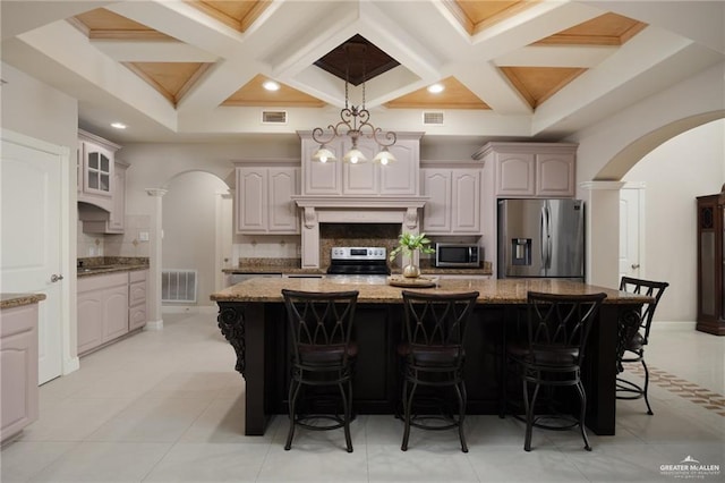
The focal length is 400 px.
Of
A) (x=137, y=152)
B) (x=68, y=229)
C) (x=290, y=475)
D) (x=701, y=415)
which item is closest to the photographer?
(x=290, y=475)

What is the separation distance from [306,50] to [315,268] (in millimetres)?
2553

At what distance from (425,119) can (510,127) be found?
105 centimetres

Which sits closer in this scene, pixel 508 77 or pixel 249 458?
pixel 249 458

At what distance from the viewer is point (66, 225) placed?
143 inches

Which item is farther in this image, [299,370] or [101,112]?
[101,112]

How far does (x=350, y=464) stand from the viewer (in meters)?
2.22

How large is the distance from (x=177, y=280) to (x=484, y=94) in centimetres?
552

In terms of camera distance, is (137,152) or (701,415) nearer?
(701,415)

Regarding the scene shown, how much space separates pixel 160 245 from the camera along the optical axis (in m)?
5.52

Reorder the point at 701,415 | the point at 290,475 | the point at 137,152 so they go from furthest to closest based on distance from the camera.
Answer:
the point at 137,152
the point at 701,415
the point at 290,475

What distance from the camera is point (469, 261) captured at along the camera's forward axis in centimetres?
504

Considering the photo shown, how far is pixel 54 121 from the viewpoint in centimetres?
353

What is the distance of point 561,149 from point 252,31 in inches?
147

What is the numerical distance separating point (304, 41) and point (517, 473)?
10.9 feet

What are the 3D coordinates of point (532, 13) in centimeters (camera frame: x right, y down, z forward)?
(119, -159, 280)

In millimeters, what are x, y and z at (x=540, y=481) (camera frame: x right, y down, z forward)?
(915, 1229, 2066)

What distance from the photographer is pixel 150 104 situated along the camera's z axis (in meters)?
4.30

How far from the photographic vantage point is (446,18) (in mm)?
2922

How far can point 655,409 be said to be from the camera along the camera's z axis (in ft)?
9.76

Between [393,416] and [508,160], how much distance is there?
11.2ft

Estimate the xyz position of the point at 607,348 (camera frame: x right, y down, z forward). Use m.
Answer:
(1.56, 0.68, 2.56)

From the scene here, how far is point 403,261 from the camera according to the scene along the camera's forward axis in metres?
5.17
